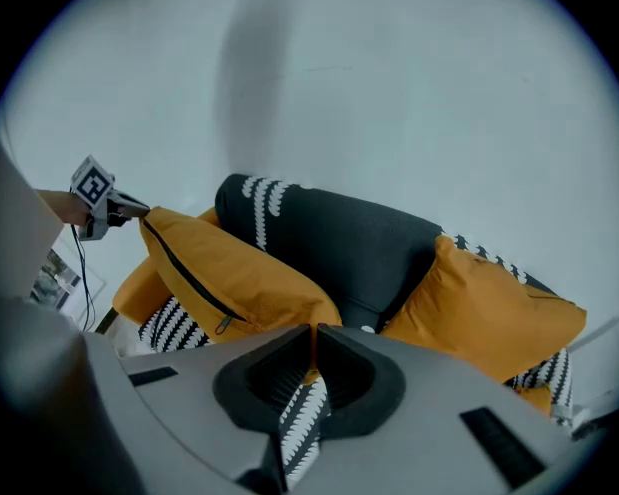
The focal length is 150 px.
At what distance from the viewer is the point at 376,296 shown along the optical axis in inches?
15.34

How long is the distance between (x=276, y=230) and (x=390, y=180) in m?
0.344

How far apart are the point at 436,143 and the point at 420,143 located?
0.031 m

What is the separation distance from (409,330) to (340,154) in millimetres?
406

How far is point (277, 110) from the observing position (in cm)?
30.4

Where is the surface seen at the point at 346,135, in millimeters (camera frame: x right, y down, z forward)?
(79, -244, 279)

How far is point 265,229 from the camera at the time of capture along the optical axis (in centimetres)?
48.6

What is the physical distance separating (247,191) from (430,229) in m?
0.527

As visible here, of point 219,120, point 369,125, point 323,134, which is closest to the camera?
point 369,125

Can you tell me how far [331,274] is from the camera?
1.417 ft

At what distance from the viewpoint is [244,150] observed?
0.438 metres

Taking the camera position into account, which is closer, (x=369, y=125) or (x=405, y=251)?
(x=369, y=125)

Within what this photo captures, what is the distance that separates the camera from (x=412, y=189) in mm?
277

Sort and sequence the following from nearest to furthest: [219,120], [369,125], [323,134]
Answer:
[369,125] < [323,134] < [219,120]

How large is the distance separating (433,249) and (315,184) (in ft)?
1.088

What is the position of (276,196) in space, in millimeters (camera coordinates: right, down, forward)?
(-95, -147, 418)

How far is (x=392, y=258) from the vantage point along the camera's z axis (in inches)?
12.82

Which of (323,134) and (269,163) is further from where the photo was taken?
(269,163)

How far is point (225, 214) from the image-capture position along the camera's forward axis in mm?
549

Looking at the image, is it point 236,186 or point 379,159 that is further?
point 236,186

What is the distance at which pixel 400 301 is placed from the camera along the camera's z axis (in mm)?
355

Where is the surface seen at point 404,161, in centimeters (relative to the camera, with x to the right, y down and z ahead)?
(19.3, -17.6, 25.3)

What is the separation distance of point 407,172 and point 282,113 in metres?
0.331
